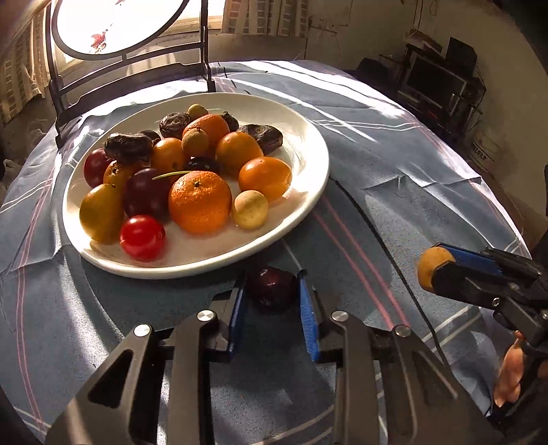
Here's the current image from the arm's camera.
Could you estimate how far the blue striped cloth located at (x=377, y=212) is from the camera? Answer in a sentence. The blue striped cloth located at (x=377, y=212) sits about 16.2 cm away.
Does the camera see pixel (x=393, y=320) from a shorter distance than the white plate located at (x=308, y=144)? yes
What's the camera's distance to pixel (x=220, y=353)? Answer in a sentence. That's 6.4 cm.
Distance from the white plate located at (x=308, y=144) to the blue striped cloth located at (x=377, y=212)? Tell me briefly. Looks like 9.1 cm.
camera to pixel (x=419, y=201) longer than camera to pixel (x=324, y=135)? no
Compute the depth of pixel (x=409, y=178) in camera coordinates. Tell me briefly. 19.5 cm, roughly.
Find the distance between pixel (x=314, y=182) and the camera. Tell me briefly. About 15.1 cm from the camera.
